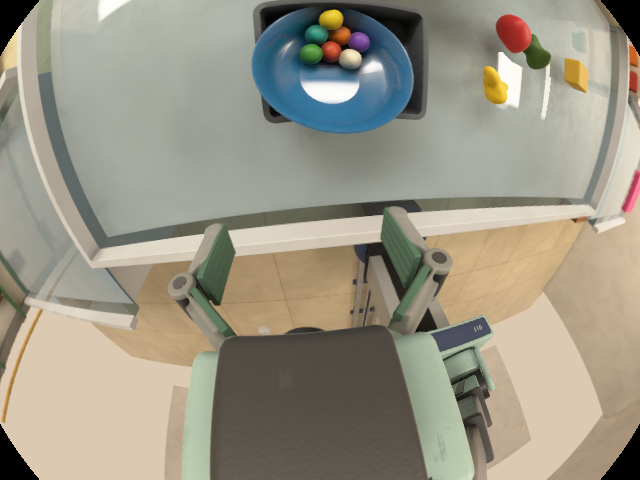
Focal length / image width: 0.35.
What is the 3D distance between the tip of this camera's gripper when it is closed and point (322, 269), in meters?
1.48

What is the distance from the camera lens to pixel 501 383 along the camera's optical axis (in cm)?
347.7

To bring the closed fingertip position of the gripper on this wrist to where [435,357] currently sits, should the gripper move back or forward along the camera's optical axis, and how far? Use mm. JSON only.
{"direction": "back", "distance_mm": 88}

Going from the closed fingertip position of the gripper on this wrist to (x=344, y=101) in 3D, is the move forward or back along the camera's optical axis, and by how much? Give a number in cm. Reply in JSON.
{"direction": "forward", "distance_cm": 10.0}

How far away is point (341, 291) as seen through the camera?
1783 mm

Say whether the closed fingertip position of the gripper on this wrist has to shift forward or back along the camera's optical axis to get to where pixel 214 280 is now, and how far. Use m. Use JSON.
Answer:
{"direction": "back", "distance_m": 0.032}

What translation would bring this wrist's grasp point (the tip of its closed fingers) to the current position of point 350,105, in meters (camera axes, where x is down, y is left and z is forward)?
(-0.157, -0.046, 0.098)

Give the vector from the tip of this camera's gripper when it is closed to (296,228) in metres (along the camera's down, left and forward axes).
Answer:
(-0.014, 0.033, 0.257)

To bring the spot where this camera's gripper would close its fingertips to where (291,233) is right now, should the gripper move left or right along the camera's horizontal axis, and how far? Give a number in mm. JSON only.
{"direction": "left", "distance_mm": 41}

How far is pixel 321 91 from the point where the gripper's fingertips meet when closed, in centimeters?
19.9

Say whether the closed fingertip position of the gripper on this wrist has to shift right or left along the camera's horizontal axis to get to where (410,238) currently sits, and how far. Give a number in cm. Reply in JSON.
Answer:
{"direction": "right", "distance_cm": 5.4}

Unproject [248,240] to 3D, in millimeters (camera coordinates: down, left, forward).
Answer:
(1, 125, 374)

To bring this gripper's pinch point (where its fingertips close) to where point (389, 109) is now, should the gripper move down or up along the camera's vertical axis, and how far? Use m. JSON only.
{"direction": "up", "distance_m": 0.141}

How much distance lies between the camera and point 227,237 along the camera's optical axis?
12.7 cm

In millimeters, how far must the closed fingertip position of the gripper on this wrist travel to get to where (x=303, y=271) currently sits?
1477

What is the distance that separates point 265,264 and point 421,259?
148.5cm

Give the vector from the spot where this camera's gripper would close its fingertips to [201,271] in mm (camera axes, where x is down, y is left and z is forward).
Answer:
(21, 48, -41)

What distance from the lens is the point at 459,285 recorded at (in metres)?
1.98

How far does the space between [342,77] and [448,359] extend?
2.482 feet

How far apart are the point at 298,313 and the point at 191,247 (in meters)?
1.70
